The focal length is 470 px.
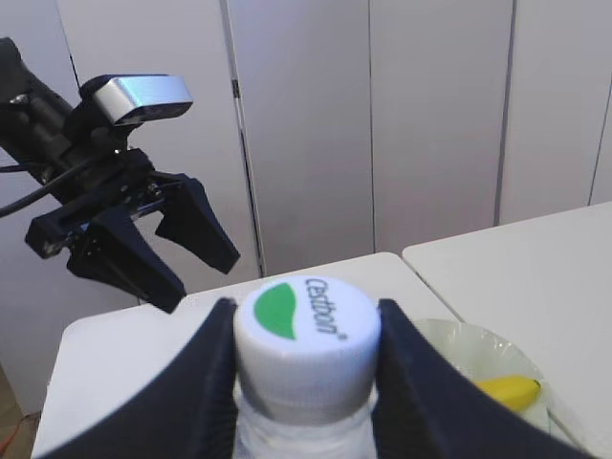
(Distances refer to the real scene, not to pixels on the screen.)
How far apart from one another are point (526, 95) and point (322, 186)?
0.69 meters

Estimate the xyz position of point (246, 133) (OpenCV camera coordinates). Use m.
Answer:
(-0.187, -0.235, 1.422)

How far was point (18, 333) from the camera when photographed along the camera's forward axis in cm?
145.7

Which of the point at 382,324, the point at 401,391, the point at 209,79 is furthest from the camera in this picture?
the point at 209,79

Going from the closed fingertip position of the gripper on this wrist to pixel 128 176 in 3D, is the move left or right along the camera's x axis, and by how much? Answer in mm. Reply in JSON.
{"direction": "left", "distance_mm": 139}

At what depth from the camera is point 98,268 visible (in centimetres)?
33.4

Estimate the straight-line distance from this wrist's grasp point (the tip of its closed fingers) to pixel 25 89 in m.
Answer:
0.34

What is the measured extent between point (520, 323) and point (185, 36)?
1062mm

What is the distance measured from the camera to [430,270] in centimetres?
87.5

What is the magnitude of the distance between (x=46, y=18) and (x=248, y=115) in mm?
553

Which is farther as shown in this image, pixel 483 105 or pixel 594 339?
pixel 483 105

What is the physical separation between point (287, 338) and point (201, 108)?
1332 mm

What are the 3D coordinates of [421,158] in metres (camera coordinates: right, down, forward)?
(0.390, -0.182, 1.620)

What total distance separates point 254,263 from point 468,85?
913mm

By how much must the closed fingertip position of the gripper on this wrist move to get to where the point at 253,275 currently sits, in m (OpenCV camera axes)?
(-0.185, 0.198, 1.492)

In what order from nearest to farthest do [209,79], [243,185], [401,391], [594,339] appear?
[401,391] → [594,339] → [209,79] → [243,185]

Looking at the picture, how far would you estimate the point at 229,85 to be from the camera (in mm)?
1348

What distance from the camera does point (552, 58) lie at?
131.7cm

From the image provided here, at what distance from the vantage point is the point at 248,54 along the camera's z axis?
1337 millimetres

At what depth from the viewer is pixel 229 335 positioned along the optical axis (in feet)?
0.31

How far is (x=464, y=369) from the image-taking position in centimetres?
62.5

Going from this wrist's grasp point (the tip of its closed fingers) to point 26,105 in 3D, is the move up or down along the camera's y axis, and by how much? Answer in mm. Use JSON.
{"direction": "up", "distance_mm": 105}

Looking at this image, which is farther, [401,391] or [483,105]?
[483,105]

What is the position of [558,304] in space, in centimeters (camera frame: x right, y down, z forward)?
(39.8, 14.8, 75.1)

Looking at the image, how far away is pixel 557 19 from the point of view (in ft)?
4.18

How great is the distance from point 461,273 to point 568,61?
2.527ft

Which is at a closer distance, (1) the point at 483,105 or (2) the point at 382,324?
(2) the point at 382,324
